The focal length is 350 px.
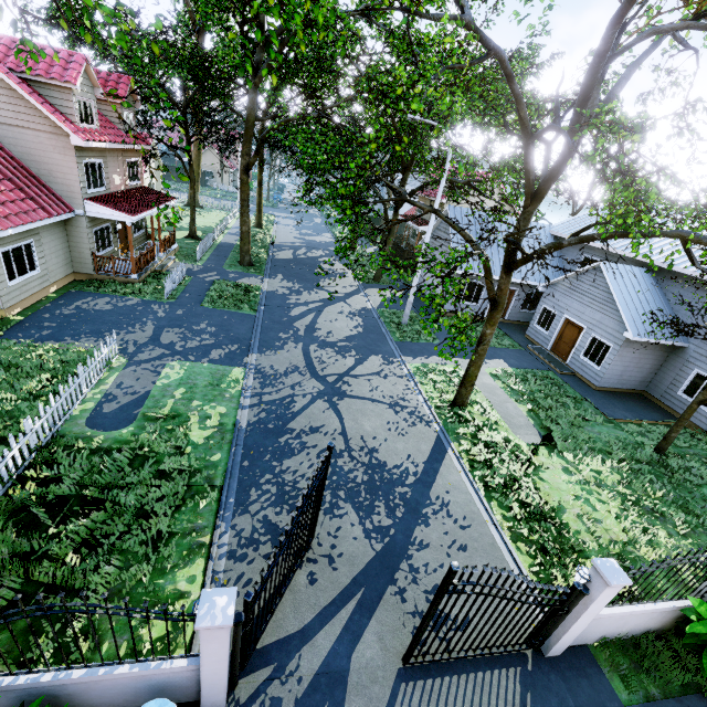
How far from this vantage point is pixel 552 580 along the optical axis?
839cm

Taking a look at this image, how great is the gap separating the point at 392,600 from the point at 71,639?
18.4ft

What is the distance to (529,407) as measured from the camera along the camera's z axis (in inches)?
586

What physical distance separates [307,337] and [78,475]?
34.5 feet

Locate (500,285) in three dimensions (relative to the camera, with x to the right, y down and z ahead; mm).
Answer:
(4912, -2263, 11773)

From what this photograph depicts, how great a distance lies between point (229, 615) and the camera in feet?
14.2

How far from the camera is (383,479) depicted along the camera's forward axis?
33.2ft

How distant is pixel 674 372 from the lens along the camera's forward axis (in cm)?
1681

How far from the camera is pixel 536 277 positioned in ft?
74.9

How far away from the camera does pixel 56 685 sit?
4602mm

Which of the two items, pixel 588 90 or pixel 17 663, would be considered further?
pixel 588 90

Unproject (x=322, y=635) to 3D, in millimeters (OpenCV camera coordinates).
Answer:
(-581, 5209, 6523)

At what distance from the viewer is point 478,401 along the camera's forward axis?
48.5 feet

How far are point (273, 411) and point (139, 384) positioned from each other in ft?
14.6

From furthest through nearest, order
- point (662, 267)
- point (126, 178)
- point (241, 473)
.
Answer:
point (126, 178), point (662, 267), point (241, 473)

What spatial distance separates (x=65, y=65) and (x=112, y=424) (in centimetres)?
1546

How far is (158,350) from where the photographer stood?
13.6 metres

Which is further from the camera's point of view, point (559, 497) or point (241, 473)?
point (559, 497)

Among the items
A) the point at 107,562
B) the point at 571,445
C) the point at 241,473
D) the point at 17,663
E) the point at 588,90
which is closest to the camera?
the point at 17,663

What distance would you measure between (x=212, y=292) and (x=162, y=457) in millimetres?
12524

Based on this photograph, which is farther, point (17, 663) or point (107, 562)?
point (107, 562)

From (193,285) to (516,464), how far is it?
60.4 feet

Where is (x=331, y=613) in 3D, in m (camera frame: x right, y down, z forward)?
(-0.42, 5.06, 6.87)
